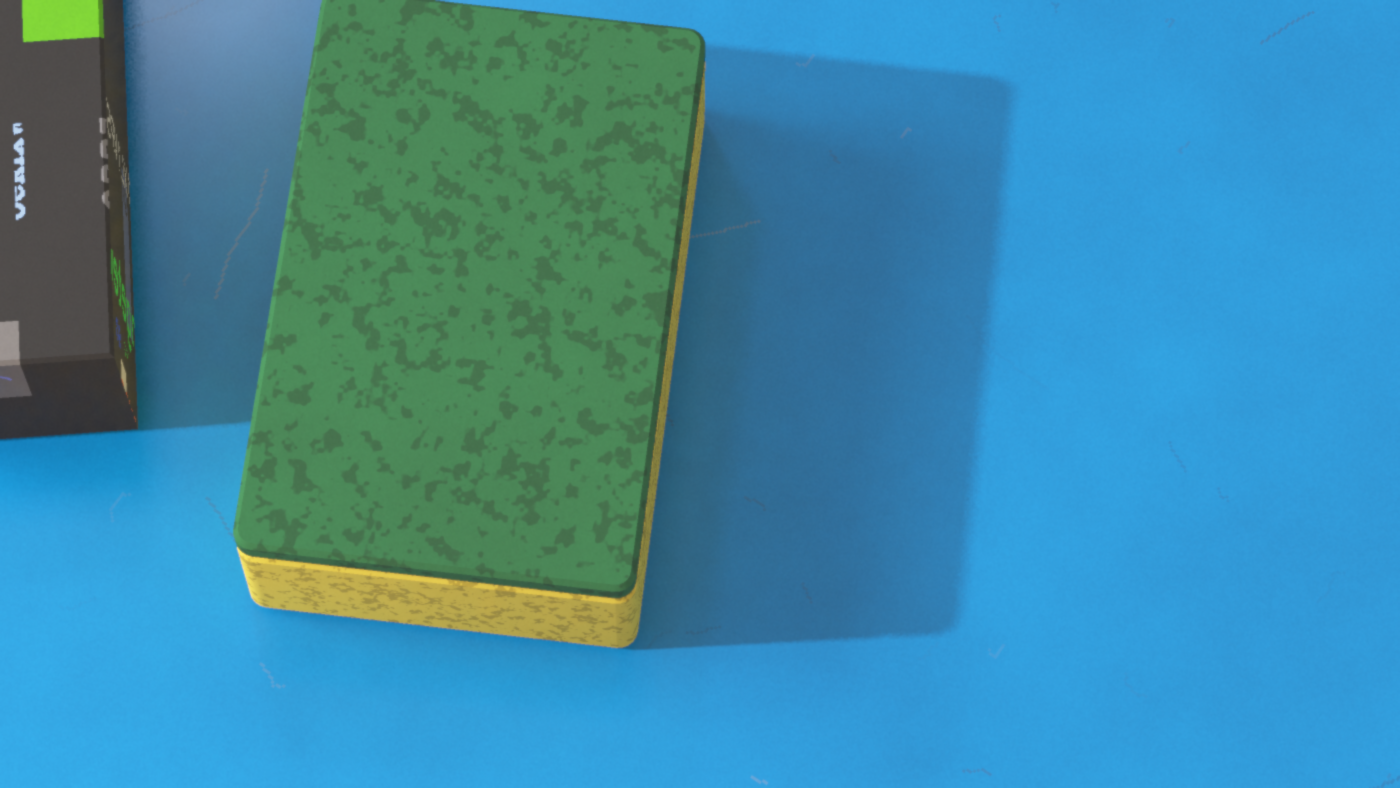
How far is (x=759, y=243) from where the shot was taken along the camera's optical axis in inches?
33.92

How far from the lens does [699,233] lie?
86.2 centimetres

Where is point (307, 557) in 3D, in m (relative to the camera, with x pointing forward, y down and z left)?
(0.801, 0.030, 0.072)

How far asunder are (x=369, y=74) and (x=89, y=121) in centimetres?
5.4

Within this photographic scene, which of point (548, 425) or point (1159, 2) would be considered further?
point (1159, 2)

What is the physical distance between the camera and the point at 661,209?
2.704ft

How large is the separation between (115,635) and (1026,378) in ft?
0.597

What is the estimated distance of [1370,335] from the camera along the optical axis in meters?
0.855

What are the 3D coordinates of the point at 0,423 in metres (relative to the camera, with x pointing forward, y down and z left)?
(0.838, 0.006, 0.134)

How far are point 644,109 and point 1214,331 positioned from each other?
0.121m

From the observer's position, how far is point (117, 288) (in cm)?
82.6

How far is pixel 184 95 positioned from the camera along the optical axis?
87.2 centimetres

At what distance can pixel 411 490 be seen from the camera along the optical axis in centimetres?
80.4

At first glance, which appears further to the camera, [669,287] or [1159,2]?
[1159,2]

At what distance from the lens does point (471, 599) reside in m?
0.812

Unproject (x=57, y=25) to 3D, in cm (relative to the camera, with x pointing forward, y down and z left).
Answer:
(83.4, -7.0, 12.2)

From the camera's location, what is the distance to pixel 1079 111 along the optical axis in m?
0.872

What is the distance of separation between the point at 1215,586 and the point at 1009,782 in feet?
0.183

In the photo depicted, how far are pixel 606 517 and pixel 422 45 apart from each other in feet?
0.334

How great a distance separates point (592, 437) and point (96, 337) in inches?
3.69
